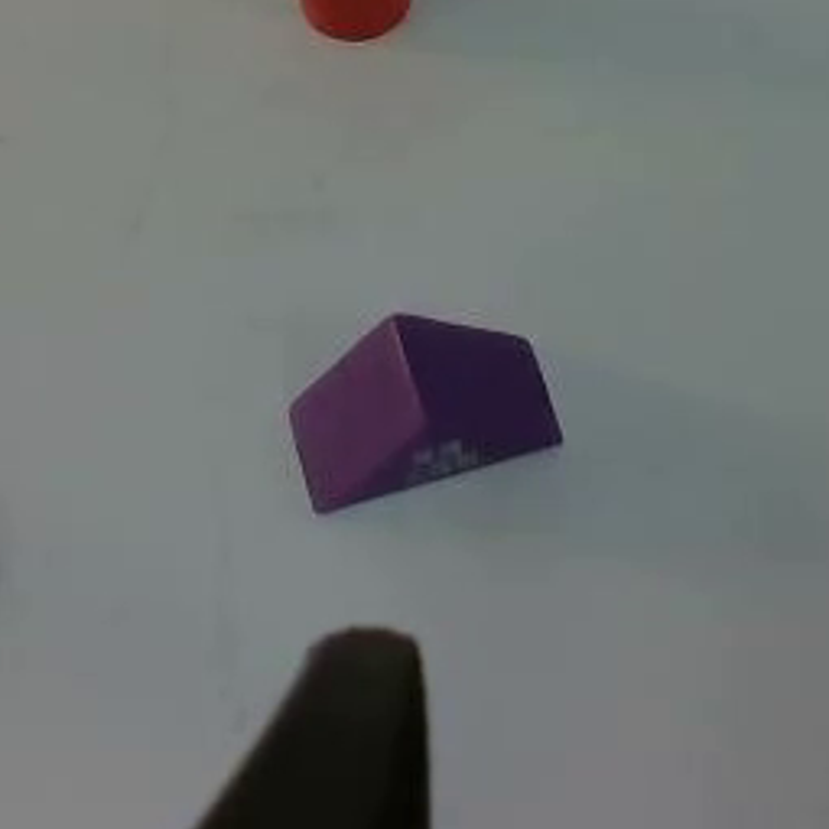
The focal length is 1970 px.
What's the block at column 424, row 404's width?
[A] 2.2 centimeters
[B] 3.7 centimeters
=> B
What's the biggest dimension of the block at column 424, row 404?
[A] 5.8 centimeters
[B] 2.8 centimeters
[C] 0.7 centimeters
[D] 1.4 centimeters
=> A
How far back from the lens is the block at column 424, row 404?
[A] 42.1 centimeters
[B] 85.6 centimeters
[C] 173.9 centimeters
[D] 353.2 centimeters
=> A
